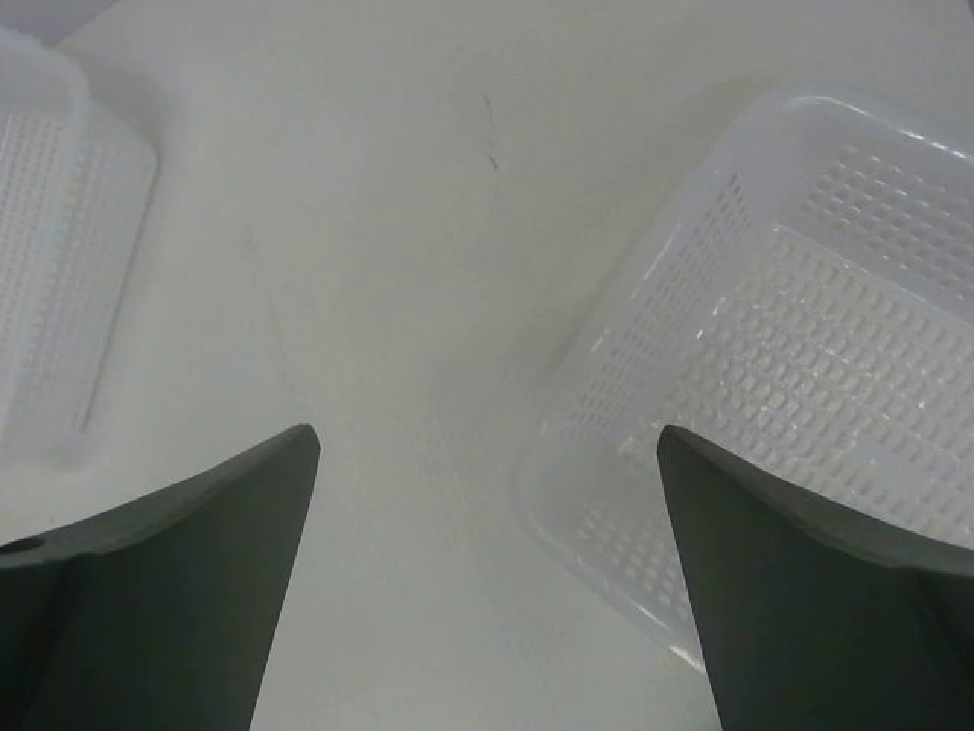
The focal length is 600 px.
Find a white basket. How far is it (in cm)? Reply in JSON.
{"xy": [76, 171], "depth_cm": 42.8}
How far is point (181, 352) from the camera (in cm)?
52.3
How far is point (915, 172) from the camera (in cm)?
28.6
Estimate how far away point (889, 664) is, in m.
0.07
